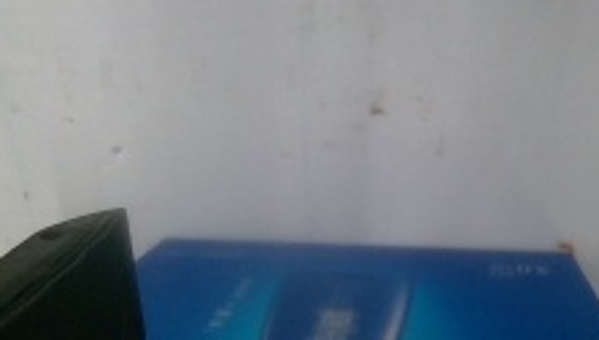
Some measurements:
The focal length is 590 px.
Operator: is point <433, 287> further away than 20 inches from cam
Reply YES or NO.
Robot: NO
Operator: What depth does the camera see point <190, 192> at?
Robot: 0.359 meters
